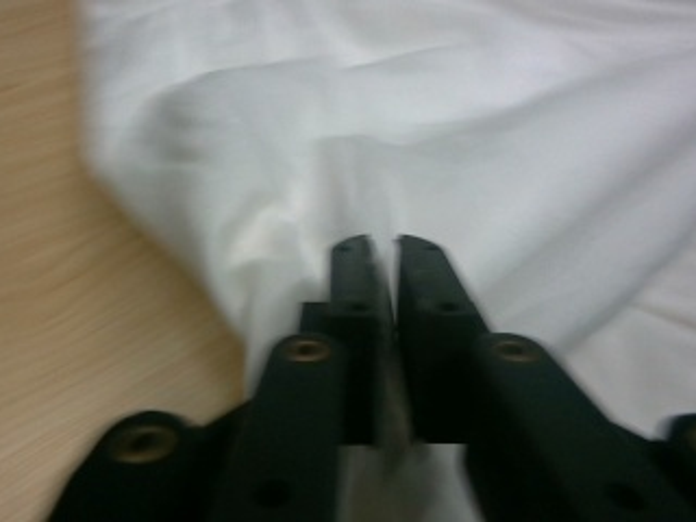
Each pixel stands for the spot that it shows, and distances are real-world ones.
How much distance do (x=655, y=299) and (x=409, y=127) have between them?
0.122m

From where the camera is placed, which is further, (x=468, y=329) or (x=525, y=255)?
(x=525, y=255)

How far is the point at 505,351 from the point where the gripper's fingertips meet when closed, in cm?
4.4

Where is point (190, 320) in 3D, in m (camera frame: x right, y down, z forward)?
(-0.067, 0.025, 0.198)

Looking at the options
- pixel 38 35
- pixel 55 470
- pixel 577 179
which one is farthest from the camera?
pixel 38 35

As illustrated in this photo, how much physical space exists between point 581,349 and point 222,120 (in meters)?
0.166

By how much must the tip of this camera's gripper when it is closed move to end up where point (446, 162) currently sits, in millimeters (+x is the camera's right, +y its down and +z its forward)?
(34, -49, 86)

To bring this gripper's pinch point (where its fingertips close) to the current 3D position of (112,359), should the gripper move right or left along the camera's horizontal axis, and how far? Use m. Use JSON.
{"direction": "left", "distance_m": 0.101}

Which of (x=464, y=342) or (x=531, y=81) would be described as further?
(x=531, y=81)

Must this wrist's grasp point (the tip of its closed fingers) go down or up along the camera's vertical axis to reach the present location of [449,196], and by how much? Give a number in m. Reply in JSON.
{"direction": "up", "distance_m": 0.033}

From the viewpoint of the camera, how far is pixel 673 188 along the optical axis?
0.678 feet

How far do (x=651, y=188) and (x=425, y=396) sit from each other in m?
0.180

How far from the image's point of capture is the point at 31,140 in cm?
26.0

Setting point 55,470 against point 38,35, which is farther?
point 38,35

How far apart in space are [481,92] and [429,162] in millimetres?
60

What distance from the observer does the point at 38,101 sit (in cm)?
28.2

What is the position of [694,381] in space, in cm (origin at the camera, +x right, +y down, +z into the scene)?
(12.2, 4.2, 16.6)

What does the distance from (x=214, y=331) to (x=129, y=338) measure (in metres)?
0.034

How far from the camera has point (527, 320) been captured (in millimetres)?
172

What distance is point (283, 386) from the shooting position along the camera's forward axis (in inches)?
2.52

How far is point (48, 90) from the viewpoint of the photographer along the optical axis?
28.9cm

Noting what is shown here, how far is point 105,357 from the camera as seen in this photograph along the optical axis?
0.185 m

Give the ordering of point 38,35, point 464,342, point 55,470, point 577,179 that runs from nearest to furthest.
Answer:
point 464,342, point 55,470, point 577,179, point 38,35

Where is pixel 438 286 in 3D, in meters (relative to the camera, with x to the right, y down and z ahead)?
(0.016, 0.004, 0.085)

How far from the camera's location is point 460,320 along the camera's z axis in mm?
77

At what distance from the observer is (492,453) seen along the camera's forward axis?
66 millimetres

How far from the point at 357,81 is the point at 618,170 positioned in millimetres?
123
